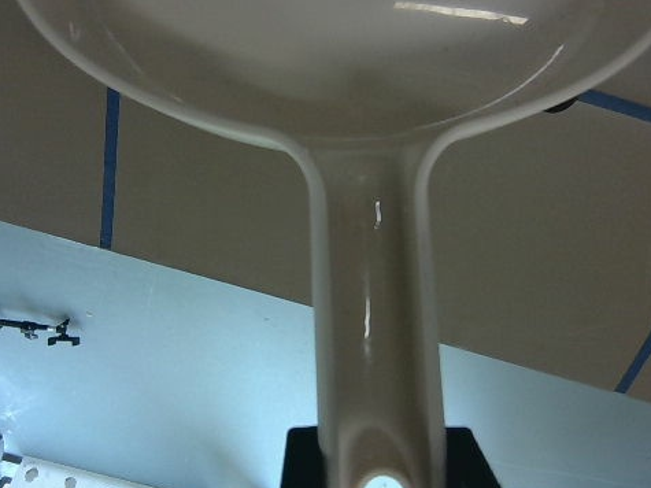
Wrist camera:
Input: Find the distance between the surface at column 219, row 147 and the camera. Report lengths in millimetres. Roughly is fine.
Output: It's roughly 495 mm from the lens.
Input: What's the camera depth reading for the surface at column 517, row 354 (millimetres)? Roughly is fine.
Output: Its depth is about 555 mm.
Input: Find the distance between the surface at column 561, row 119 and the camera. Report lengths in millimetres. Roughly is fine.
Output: I'd estimate 452 mm.
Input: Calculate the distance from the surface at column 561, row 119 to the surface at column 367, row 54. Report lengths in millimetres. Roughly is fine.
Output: Somewhere around 278 mm.
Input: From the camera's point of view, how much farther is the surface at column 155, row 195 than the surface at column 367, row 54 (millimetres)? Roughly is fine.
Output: 302 mm behind.
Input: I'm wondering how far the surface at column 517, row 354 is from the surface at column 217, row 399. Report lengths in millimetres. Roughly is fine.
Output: Close to 1255 mm.
